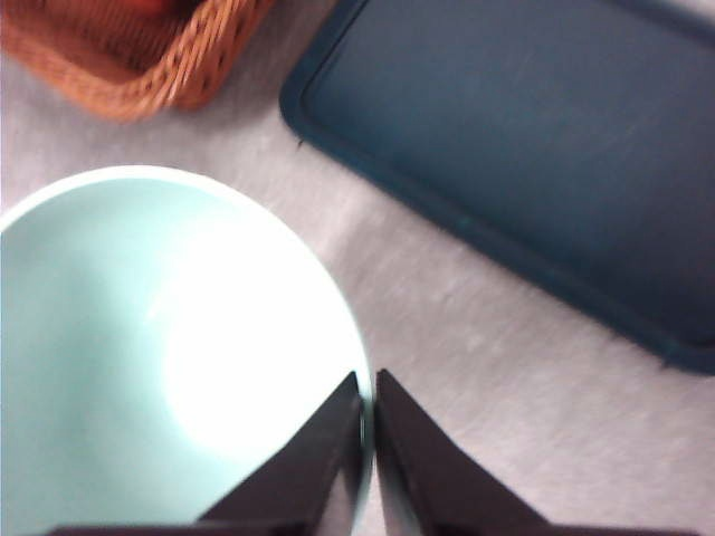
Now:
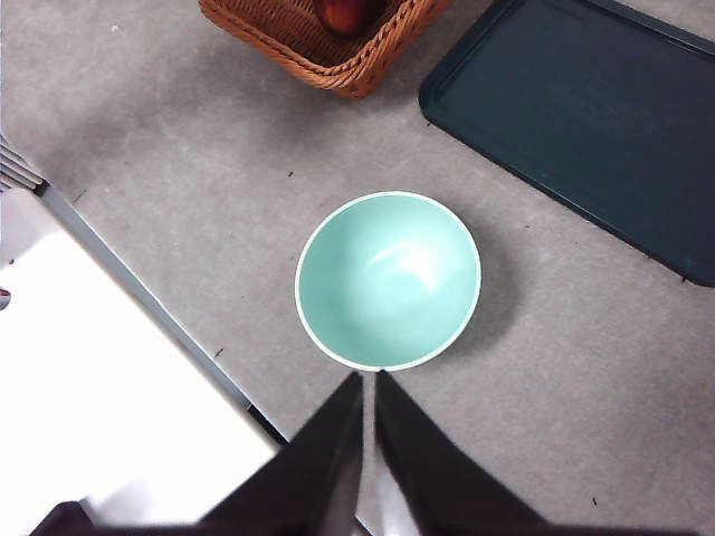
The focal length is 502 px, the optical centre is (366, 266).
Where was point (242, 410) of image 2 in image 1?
out of view
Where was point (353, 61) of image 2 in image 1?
[157, 72]
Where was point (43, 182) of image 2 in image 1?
out of view
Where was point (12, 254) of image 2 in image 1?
out of view
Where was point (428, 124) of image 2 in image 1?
[299, 143]
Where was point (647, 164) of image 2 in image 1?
[605, 195]
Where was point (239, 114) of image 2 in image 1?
[29, 141]
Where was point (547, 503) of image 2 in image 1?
out of view
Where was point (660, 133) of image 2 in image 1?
[621, 145]
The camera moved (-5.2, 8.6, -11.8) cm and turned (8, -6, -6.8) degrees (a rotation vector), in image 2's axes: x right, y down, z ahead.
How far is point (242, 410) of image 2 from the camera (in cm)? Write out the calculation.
Match in image 1: out of view, so can't triangulate
Depth by eye ~ 37.1 cm
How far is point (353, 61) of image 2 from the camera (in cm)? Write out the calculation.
Match in image 1: (157, 72)
Lens distortion: small
Corrected for the turn = (157, 72) rotated by (-8, 6, 6.8) degrees = (242, 136)
Shift in x = 242 - 353 = -111 px
Pixels from centre = 242 - 366 = -124 px
Depth = (focal length * move right - pixels from centre * move ahead) / shift = (502 * (-5.2) - (-124) * (-11.8)) / (-111) = (-2610.4 - 1463.2) / (-111) = -4073.6 / (-111) = 36.7 cm
